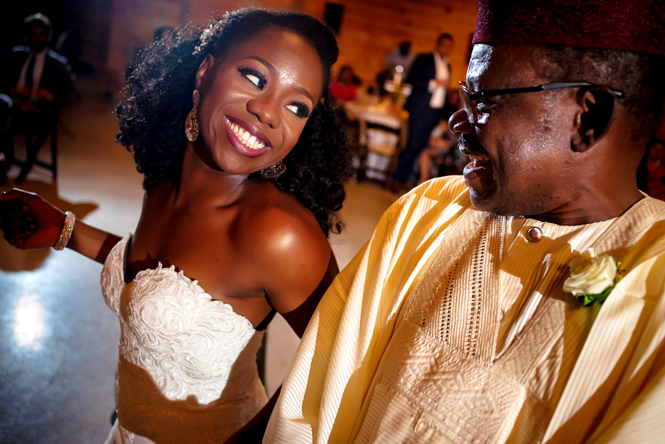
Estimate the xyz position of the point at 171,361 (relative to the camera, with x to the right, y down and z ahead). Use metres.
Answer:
(-0.54, 0.47, 1.56)

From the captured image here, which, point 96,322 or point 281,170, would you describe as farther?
point 96,322

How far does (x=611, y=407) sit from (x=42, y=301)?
3828 mm

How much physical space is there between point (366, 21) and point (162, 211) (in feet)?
38.6

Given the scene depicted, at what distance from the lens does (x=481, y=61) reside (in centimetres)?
101

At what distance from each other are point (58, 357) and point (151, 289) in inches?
79.2

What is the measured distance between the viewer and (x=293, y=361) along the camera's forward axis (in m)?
1.24

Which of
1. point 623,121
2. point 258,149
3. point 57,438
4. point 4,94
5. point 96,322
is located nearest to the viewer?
point 623,121

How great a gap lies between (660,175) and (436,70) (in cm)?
389

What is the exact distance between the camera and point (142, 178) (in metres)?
6.60

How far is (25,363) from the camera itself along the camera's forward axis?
287cm

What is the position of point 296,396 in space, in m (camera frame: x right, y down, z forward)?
(-0.09, 0.46, 1.21)

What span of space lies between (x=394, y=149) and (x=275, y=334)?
541cm

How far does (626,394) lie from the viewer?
2.57 ft

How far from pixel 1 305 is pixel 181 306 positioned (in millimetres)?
2708

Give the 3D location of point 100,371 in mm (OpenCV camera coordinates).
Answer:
(-1472, 948, 2931)

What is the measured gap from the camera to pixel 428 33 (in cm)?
1245

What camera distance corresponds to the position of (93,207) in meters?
5.36

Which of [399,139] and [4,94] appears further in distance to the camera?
[399,139]

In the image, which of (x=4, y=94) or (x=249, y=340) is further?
(x=4, y=94)

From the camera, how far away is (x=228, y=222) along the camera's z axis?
1.57 metres

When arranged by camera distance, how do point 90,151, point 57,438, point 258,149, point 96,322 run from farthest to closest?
point 90,151
point 96,322
point 57,438
point 258,149

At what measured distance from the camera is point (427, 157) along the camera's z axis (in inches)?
312
